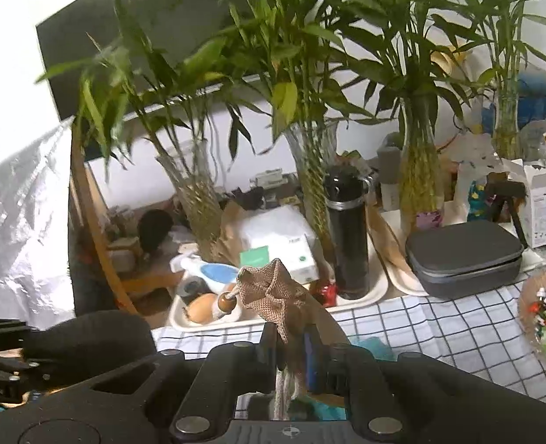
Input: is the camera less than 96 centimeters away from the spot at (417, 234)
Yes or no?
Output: yes
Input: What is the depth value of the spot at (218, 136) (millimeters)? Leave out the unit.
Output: 1170
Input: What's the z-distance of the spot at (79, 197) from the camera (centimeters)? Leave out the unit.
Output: 72.1
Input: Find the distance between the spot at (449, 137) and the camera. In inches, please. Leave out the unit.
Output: 40.7
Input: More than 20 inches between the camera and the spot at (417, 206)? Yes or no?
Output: yes
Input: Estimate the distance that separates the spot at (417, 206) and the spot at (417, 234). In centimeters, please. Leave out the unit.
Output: 9.8
